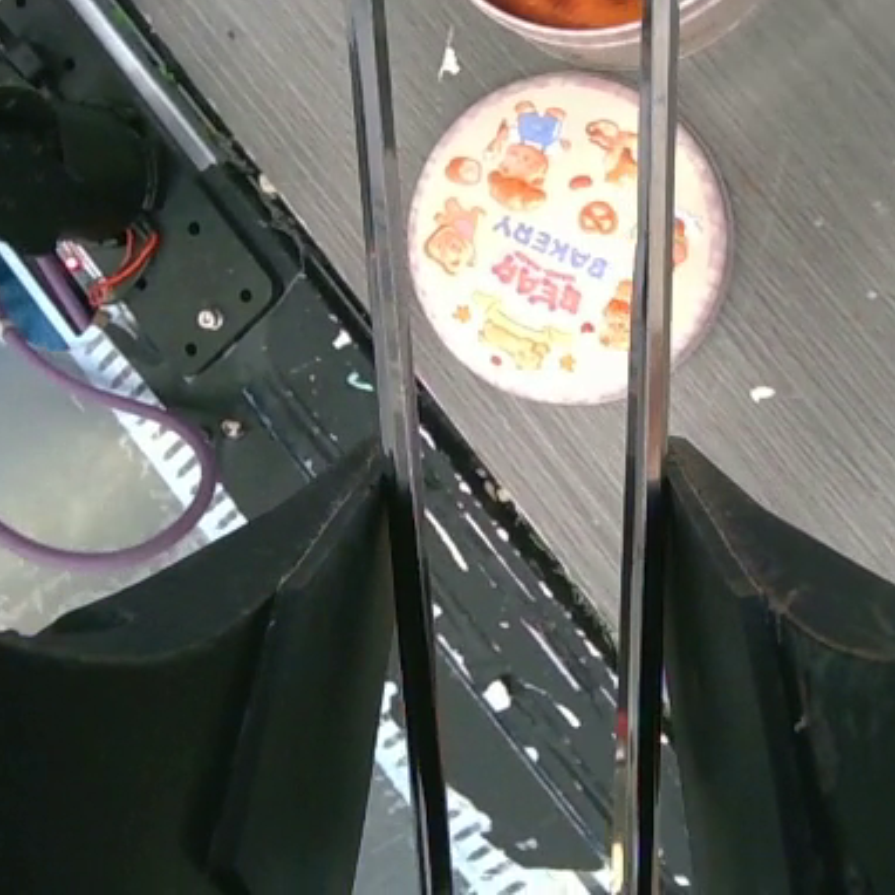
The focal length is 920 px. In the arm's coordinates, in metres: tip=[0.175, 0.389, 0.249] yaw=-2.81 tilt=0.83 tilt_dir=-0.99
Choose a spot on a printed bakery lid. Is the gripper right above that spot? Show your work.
Printed bakery lid: pixel (523, 205)
Spot straight below the gripper: (681, 345)
Error right in the picture ~ -0.064 m
Error up in the picture ~ 0.057 m
Picture right, in the arm's axes = (cos(yaw), sin(yaw)) = (cos(-2.81), sin(-2.81)) = (-0.946, -0.326)
Picture up, in the arm's axes = (-sin(yaw), cos(yaw)) = (0.326, -0.946)
Move = error right * picture right + error up * picture up = -0.064 * (-0.946, -0.326) + 0.057 * (0.326, -0.946) = (0.079, -0.033) m
New position = tip + move = (0.175, 0.389) + (0.079, -0.033) = (0.254, 0.356) m
Distance to move = sqrt(0.079**2 + (-0.033)**2) = 0.086 m
Lined up (within 0.02 m)? 0.086 >= 0.02, so no
